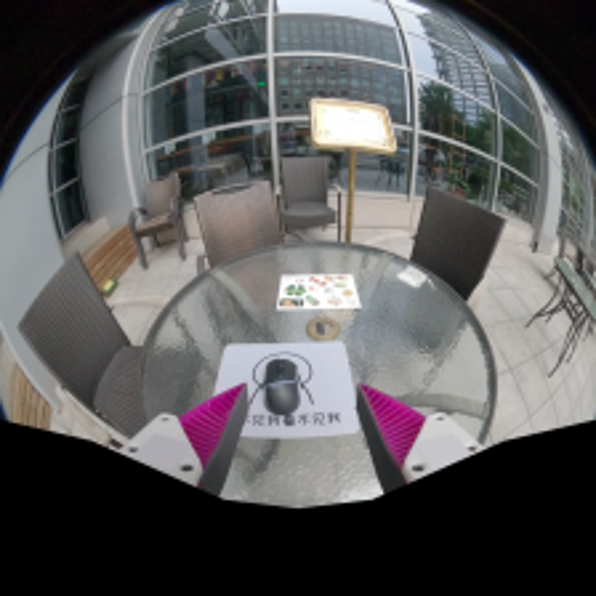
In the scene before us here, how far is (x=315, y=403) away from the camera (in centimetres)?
39.1

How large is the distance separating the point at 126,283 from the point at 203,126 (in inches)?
112.88

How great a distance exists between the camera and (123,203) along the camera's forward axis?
7.296 feet

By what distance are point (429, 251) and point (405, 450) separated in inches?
54.45

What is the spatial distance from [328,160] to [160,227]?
202.7 cm

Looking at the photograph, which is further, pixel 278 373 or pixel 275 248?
pixel 275 248

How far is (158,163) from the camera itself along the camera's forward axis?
259.3cm

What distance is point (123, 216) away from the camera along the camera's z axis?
233.6 centimetres

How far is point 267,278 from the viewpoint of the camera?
71.1 cm

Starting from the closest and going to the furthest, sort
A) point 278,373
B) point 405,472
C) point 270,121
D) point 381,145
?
point 405,472 < point 278,373 < point 381,145 < point 270,121

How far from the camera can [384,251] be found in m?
0.820

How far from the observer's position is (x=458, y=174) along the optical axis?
275.4cm

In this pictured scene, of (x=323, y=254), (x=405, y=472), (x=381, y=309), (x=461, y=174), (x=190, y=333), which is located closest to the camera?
(x=405, y=472)

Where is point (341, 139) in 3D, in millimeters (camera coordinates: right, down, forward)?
(205, -745, 903)

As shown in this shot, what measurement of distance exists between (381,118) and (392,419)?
1.328 meters

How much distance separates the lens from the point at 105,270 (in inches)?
79.19

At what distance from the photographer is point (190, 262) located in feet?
7.873

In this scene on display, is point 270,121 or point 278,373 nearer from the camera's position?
point 278,373

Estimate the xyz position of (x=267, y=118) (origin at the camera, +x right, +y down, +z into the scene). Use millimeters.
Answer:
(-363, -2084, 2095)

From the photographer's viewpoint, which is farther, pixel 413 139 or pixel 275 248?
pixel 413 139

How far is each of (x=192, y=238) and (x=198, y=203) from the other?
6.399 feet

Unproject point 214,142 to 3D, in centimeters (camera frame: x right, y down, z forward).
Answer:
(-116.4, -213.7, 252.6)

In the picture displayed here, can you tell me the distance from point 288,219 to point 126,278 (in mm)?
2090
